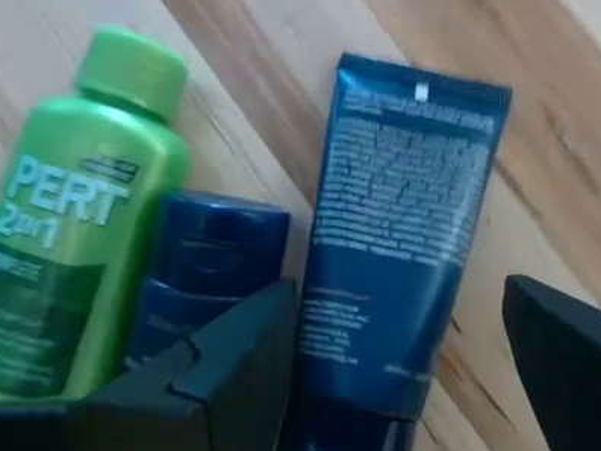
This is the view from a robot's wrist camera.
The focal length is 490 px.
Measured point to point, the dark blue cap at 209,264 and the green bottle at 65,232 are 31 mm apart.
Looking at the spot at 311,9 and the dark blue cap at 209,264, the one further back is the spot at 311,9.
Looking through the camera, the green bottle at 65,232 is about 108 mm away.
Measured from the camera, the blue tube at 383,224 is 108 mm away.
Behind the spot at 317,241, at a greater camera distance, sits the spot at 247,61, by 21 mm.
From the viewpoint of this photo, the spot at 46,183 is 109 mm away.
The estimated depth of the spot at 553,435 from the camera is 81 mm.
